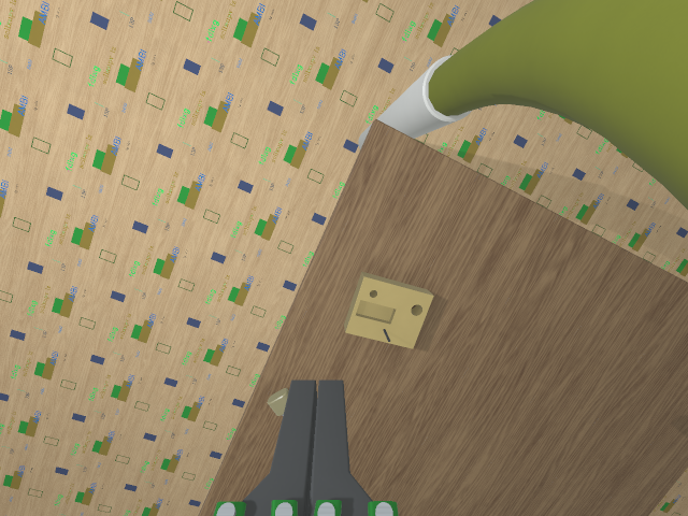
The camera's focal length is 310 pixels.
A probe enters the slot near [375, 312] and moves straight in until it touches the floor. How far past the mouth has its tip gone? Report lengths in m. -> Around 0.011 meters.
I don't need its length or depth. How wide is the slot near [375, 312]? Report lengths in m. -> Around 0.029 meters.
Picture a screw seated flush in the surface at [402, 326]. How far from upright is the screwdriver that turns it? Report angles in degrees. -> Around 0 degrees.
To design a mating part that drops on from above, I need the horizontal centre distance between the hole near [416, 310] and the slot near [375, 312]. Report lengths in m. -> Around 0.071 meters.
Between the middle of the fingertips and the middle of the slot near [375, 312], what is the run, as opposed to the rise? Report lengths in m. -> Around 0.166 meters.
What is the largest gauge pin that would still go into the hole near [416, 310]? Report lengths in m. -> Around 0.020 meters.
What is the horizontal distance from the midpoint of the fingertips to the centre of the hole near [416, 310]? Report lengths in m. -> Around 0.215 meters.
